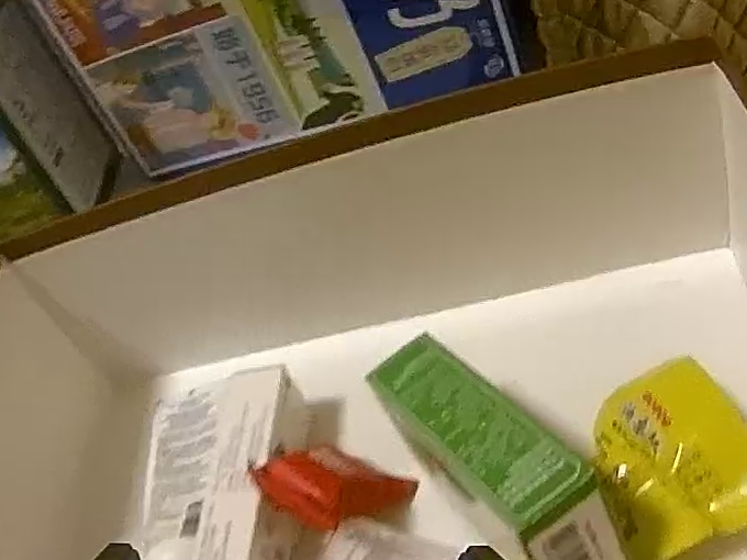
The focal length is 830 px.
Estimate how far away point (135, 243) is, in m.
0.373
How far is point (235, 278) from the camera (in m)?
0.388
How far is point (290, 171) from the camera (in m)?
0.336
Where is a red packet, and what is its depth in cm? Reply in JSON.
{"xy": [330, 486], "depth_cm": 31.4}
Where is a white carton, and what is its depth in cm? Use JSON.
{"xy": [240, 516], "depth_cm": 32.3}
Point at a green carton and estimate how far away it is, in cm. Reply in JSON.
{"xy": [494, 451], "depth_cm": 25.3}
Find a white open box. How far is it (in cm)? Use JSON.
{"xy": [409, 222], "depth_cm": 35.4}
